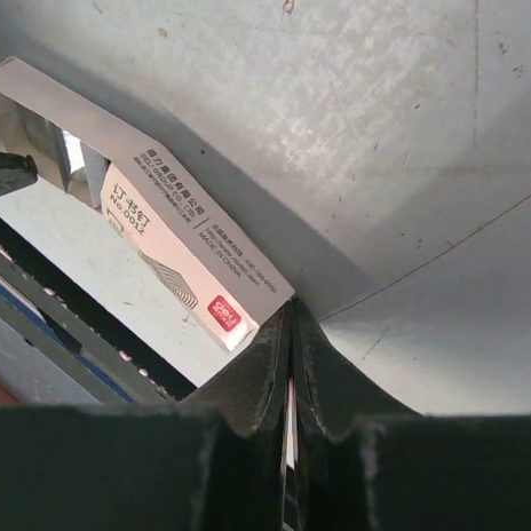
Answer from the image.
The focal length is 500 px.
gripper approach distance the box at [30, 118] (centimetres) = 3.7
the box at [30, 118] L/R of the fingertips = left
